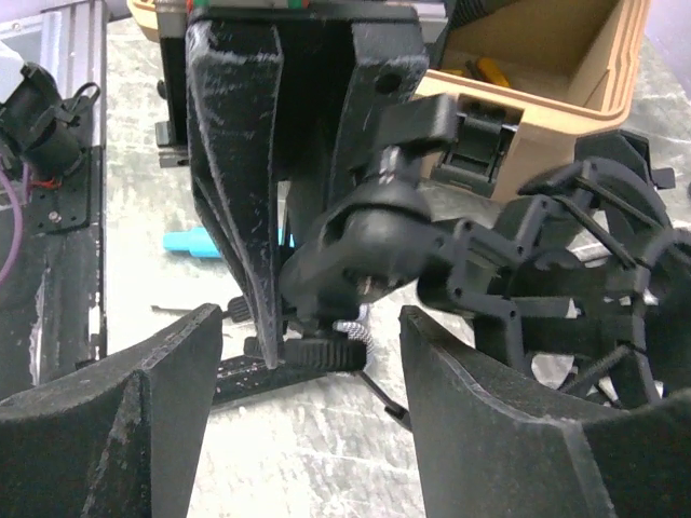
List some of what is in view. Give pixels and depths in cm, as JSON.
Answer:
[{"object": "swivel joint", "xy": [379, 232], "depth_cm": 9.0}]

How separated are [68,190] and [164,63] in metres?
0.494

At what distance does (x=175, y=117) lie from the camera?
0.164 m

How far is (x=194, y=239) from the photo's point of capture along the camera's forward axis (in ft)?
1.605

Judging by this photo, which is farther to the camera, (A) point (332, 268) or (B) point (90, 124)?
(B) point (90, 124)

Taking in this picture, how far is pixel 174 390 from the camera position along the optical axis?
10.2cm

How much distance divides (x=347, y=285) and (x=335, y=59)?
2.58 inches

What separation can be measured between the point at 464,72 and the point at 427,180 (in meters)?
0.158

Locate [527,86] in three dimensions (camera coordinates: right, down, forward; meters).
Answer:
(0.218, -0.207, 0.568)

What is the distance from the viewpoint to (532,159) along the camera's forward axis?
40.9 centimetres

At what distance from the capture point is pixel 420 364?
115 millimetres

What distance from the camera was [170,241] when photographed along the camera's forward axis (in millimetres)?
499

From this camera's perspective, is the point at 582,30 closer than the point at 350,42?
No

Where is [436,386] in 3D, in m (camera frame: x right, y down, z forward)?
(0.019, 0.027, 0.098)

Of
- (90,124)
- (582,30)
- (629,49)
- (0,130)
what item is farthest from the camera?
(90,124)

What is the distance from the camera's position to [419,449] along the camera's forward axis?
117 mm

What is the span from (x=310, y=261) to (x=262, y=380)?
34.0 cm

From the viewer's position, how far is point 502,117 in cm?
37.3
